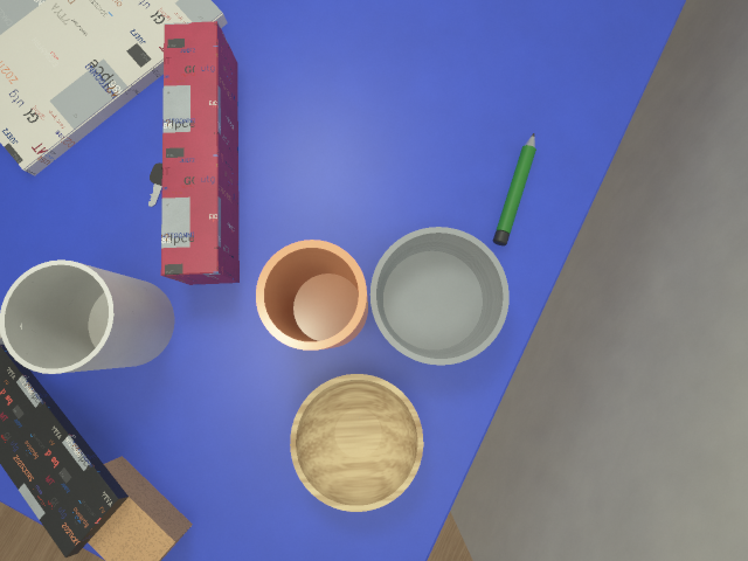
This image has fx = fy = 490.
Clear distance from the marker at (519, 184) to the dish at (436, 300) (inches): 0.9
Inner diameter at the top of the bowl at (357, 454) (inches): 3.4
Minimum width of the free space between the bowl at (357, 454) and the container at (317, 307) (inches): 0.8
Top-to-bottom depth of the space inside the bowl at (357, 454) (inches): 1.3
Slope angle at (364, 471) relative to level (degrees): 41
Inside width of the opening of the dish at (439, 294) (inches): 3.6
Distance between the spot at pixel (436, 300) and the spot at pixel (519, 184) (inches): 4.6
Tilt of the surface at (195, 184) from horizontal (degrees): 0
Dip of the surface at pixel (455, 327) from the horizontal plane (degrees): 0
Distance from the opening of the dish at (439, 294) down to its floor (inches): 1.6
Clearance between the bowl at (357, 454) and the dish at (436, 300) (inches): 0.9
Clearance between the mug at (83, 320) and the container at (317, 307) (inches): 3.6
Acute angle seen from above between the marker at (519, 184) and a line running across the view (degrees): 71
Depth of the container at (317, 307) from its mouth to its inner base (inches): 4.1
